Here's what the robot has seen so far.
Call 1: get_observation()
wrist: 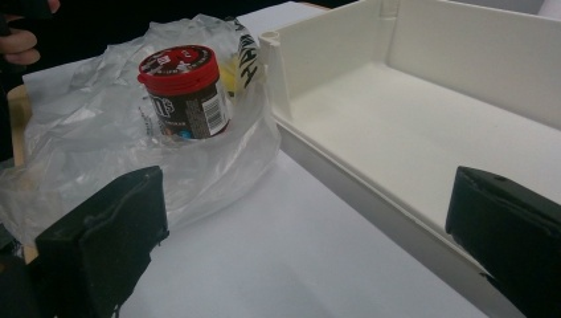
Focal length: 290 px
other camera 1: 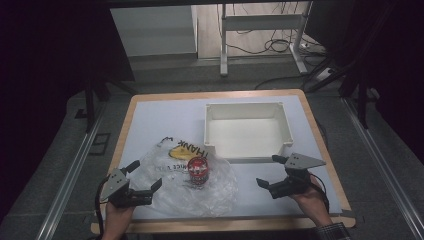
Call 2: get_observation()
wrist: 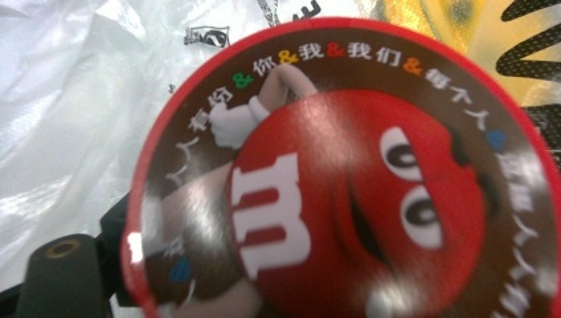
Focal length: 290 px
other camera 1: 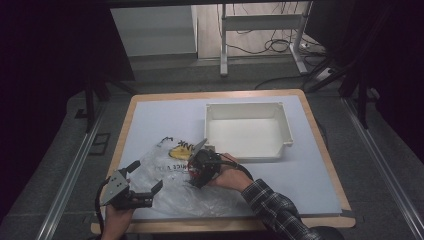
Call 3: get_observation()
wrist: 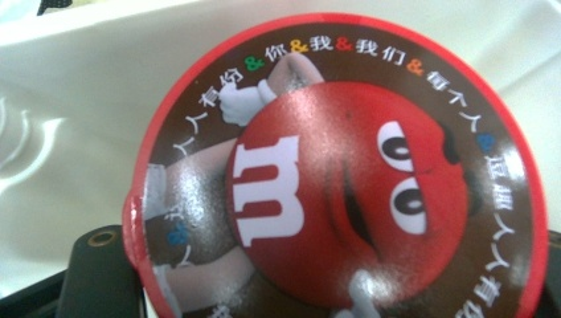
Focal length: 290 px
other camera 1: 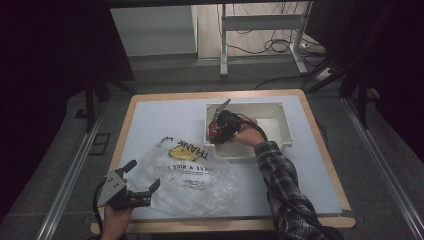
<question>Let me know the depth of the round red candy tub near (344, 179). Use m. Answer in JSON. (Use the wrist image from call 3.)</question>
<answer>{"value_m": 0.040}</answer>
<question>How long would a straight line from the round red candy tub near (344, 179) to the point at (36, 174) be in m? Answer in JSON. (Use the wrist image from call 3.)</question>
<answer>{"value_m": 0.077}</answer>
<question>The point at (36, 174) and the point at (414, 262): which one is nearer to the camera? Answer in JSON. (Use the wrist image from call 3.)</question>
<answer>{"value": "point at (414, 262)"}</answer>
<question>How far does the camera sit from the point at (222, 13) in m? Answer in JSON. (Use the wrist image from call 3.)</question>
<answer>{"value_m": 0.061}</answer>
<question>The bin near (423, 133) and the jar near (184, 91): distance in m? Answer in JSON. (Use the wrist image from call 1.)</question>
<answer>{"value_m": 0.213}</answer>
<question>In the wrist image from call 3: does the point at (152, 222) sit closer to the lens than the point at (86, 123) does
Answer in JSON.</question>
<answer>{"value": true}</answer>
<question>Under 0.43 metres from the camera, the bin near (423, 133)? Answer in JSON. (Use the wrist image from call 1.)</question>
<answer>{"value": true}</answer>
